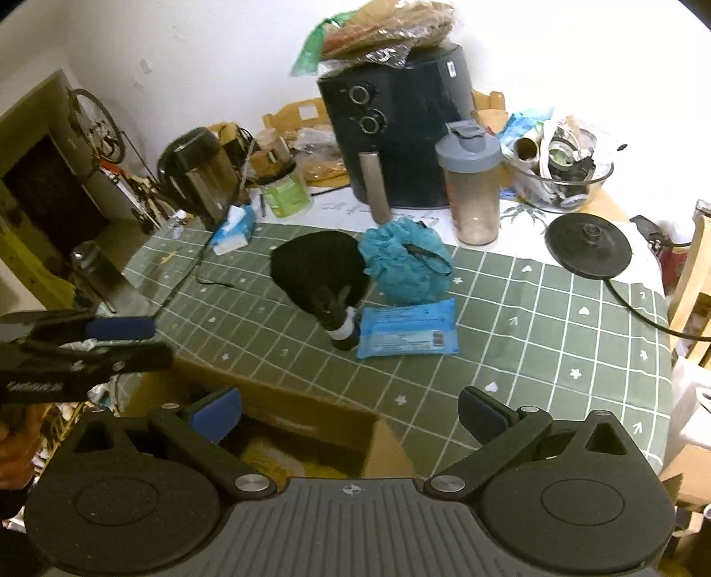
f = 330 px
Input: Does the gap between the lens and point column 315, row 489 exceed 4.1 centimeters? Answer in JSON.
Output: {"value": true}
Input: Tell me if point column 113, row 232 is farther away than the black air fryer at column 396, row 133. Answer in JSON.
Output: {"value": true}
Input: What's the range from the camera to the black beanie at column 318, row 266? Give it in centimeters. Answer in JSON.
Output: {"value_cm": 42.3}
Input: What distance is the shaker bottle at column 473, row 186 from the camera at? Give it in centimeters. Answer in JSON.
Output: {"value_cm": 38.2}
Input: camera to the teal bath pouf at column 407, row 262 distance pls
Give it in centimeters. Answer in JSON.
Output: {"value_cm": 38.1}
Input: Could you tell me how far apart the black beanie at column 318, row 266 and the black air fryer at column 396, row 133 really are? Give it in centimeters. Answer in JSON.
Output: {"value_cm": 24.3}
